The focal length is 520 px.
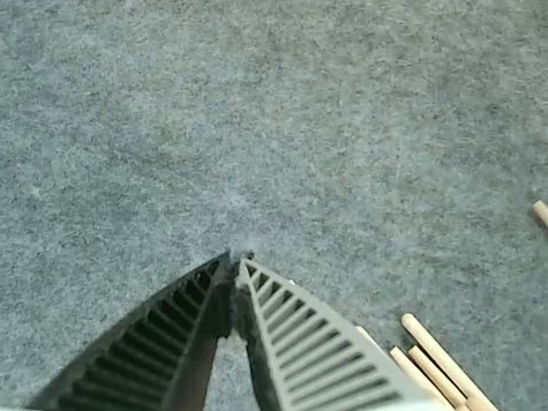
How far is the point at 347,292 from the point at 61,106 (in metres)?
0.154

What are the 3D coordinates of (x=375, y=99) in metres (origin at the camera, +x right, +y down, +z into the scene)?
(0.047, -0.049, 0.245)

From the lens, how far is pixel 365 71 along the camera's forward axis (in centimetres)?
25.1

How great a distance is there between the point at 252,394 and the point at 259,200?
78 mm

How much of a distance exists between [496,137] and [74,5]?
0.705 feet

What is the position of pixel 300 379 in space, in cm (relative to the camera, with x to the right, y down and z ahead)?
(0.4, 2.9, 8.8)

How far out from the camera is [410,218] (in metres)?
0.225

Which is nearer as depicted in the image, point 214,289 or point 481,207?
point 214,289

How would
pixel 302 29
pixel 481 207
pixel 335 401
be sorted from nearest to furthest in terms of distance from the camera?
pixel 335 401 → pixel 481 207 → pixel 302 29

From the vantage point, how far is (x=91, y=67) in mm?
246

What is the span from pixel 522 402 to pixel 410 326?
0.048 metres

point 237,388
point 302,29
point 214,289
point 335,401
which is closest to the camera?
point 335,401

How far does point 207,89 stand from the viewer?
0.800 ft

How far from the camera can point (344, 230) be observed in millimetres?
222

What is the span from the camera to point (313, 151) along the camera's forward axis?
0.769 feet

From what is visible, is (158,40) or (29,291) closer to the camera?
(29,291)

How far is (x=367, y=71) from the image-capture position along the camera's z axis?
0.251 m

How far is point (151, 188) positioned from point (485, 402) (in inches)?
6.09

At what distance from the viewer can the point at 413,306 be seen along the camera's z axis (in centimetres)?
21.2

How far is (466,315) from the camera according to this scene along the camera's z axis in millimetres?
212

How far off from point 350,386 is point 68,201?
6.79 inches

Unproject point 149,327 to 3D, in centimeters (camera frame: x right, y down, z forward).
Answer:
(-2.4, 2.3, 9.9)

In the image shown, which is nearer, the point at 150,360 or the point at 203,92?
the point at 150,360
